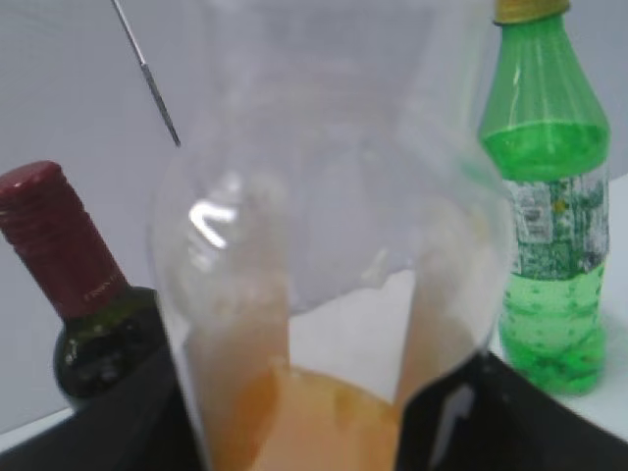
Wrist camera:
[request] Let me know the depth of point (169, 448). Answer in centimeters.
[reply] ~8.1 centimeters.
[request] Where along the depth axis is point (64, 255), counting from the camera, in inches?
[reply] ~7.3 inches.
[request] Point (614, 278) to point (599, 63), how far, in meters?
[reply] ~0.180 meters.
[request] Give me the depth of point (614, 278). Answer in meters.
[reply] ~0.368 meters.
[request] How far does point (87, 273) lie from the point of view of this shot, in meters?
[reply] ~0.193 meters.
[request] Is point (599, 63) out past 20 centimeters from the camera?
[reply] Yes.
